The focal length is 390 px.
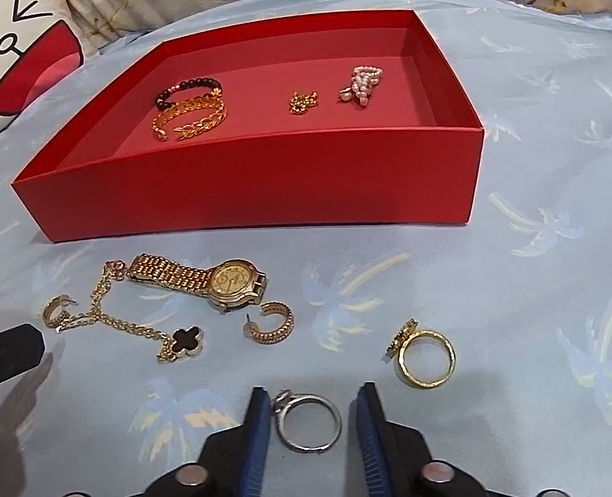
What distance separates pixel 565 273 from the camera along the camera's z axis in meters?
0.144

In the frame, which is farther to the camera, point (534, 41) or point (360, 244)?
point (534, 41)

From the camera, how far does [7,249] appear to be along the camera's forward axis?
8.67 inches

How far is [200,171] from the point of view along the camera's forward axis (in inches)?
6.51

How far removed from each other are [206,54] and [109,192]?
23.7cm

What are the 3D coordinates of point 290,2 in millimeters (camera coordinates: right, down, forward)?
(-23, -339, 464)

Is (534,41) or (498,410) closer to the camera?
(498,410)

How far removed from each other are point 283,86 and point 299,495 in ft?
0.957

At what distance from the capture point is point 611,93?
0.252m

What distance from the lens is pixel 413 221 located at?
174 mm

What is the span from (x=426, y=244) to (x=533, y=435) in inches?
3.61

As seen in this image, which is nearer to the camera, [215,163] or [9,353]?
[9,353]

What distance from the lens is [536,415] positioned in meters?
0.106

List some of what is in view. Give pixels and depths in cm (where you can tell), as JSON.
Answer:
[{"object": "red tray", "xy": [261, 187], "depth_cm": 17.0}, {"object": "gold watch", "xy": [201, 278], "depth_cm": 16.7}, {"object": "gold ring", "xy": [427, 359]}, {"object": "silver ring", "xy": [309, 421]}, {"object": "black clover", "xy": [150, 331], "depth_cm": 15.3}]

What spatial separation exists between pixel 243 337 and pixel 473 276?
95mm

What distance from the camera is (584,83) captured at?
0.260 meters

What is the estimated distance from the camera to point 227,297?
15.4cm

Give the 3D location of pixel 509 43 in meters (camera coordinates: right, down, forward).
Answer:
(0.198, -0.213, 0.320)
